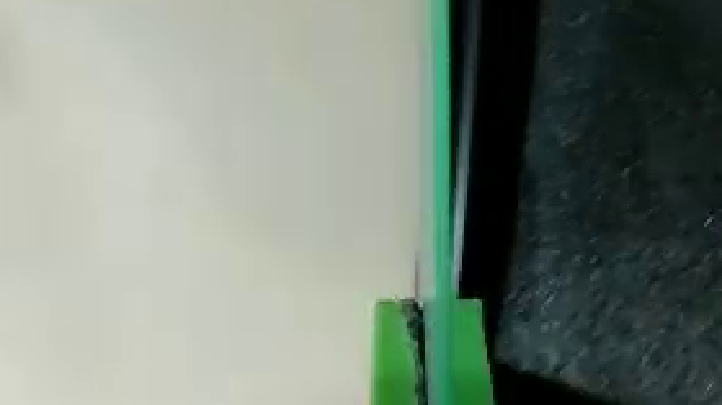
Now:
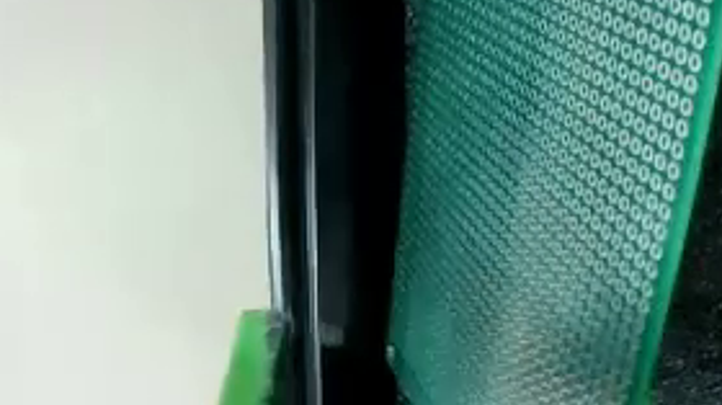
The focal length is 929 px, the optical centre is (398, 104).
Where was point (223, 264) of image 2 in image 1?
[348, 177]
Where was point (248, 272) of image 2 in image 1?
[373, 184]
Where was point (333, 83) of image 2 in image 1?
out of view
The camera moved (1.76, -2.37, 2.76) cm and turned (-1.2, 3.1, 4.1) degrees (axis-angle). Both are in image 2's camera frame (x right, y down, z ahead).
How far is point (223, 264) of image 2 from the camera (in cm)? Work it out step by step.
Same point in image 1: (348, 177)
Lens distortion: small
With the camera's turn undone = (348, 177) rotated by (1.2, -3.1, -4.1) degrees = (302, 163)
Parallax in y = 163 − 264 = -101 px
Pixels from centre = 163 − 104 = 59 px
Depth = (focal length × move down − pixels from centre × move ahead) / parallax = (929 × (-2.37) − 59 × 2.76) / (-101) = (-2201.73 − 162.84) / (-101) = -2364.57 / (-101) = 23.4 cm
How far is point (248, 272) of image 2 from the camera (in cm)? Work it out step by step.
Same point in image 1: (373, 184)
Lens distortion: small
With the camera's turn undone = (373, 184) rotated by (1.2, -3.1, -4.1) degrees = (328, 168)
Parallax in y = 168 − 272 = -104 px
Pixels from centre = 168 − 104 = 64 px
Depth = (focal length × move down − pixels from centre × move ahead) / parallax = (929 × (-2.37) − 64 × 2.76) / (-104) = (-2201.73 − 176.64) / (-104) = -2378.37 / (-104) = 22.9 cm
